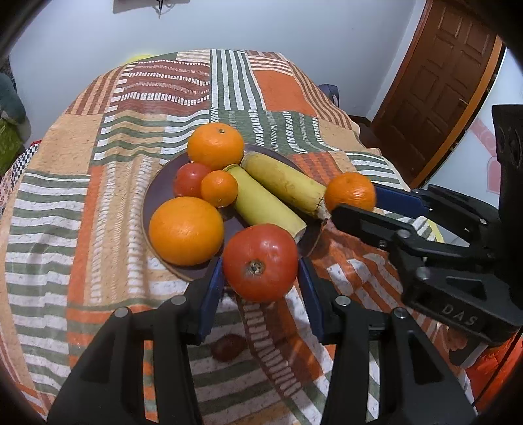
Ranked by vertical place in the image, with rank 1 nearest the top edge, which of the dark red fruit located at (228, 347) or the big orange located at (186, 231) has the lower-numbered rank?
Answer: the big orange
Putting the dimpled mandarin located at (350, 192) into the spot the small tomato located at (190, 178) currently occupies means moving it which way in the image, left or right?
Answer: left
